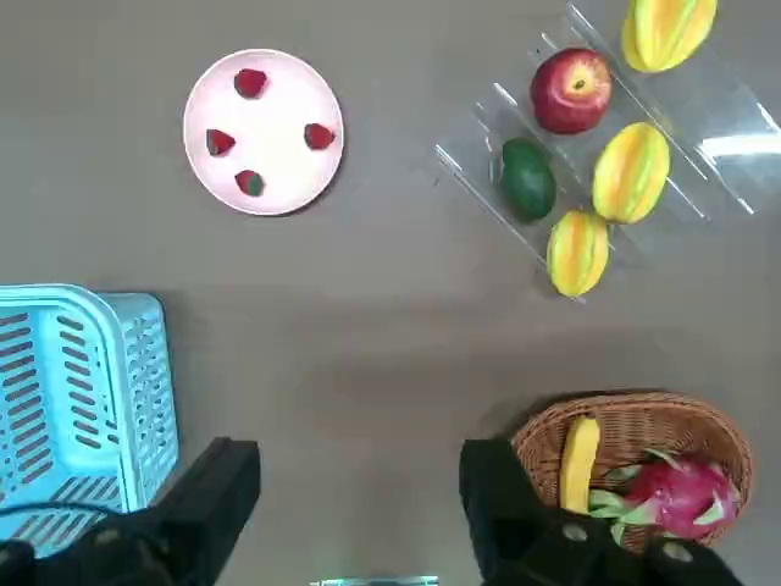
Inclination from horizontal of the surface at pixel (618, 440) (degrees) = 9
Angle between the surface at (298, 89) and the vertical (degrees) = 80
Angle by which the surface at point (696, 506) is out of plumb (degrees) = 70
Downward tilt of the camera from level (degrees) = 80
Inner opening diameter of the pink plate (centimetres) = 18.3
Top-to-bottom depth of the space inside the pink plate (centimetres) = 1.4
